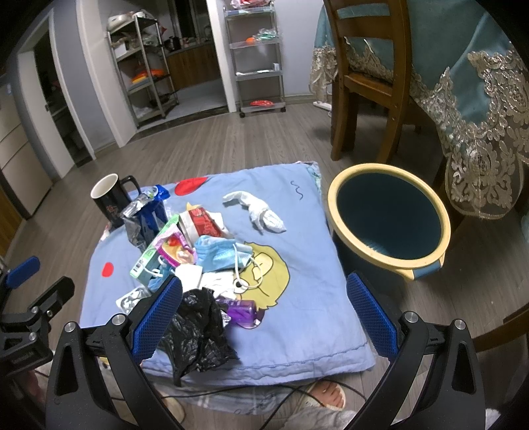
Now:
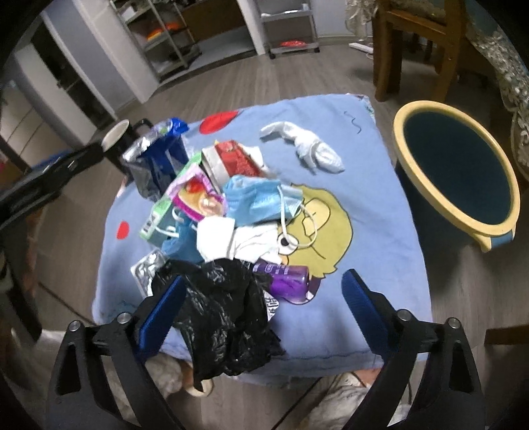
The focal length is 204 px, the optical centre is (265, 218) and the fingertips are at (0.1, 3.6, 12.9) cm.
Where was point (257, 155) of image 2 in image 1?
[219, 220]
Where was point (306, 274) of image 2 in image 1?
[253, 306]
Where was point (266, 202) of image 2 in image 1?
[224, 255]
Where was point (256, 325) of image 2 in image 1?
[216, 331]
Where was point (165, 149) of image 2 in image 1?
[152, 210]
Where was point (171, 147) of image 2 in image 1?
[156, 208]
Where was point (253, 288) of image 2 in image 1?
[214, 306]
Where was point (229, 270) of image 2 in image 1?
[199, 296]
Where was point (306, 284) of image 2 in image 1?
[254, 313]
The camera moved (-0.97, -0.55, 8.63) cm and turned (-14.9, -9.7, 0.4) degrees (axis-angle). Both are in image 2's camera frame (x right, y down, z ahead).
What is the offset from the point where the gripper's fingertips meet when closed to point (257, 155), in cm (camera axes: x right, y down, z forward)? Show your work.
Match in image 1: (219, 220)
Lens distortion: too large to triangulate
Depth by eye ≈ 23.2 cm
Right of the camera = (x - centre x) * depth / focal length = (257 - 265) * 23.2 / 204 = -0.9 cm
Down from the camera = (y - centre y) * depth / focal length = (155 - 218) * 23.2 / 204 = -7.2 cm
Offset = (right, down, depth) - fingertips = (-0.9, -7.2, 23.2) - (0.1, 3.6, 12.9) = (-1.0, -10.8, 10.3) cm
Between the fingers? no
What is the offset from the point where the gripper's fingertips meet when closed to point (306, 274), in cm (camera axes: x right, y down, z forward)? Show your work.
Match in image 1: (253, 306)
Lens distortion: too large to triangulate
Depth by eye ≈ 18.0 cm
Right of the camera ≈ 3.8 cm
Down from the camera ≈ 5.2 cm
Offset = (right, down, depth) - fingertips = (3.8, 5.2, 18.0) - (0.1, 3.6, 12.9) = (3.7, 1.6, 5.1) cm
Between the fingers? no
